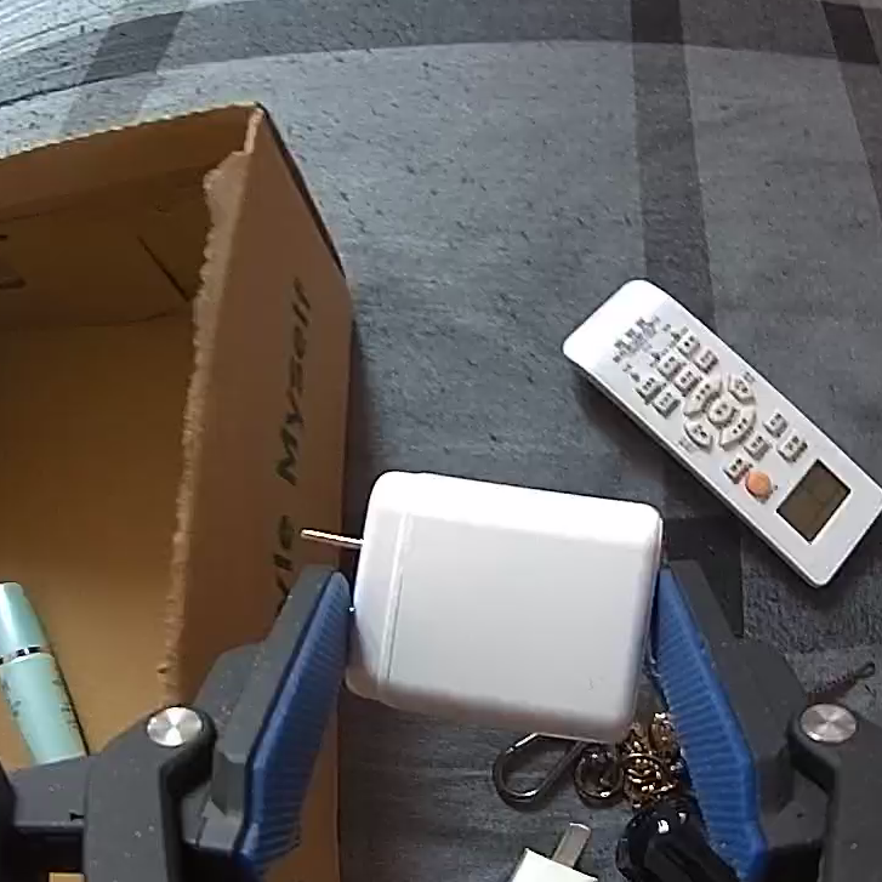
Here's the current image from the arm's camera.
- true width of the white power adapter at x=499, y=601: 2 inches
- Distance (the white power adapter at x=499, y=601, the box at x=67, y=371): 11 inches
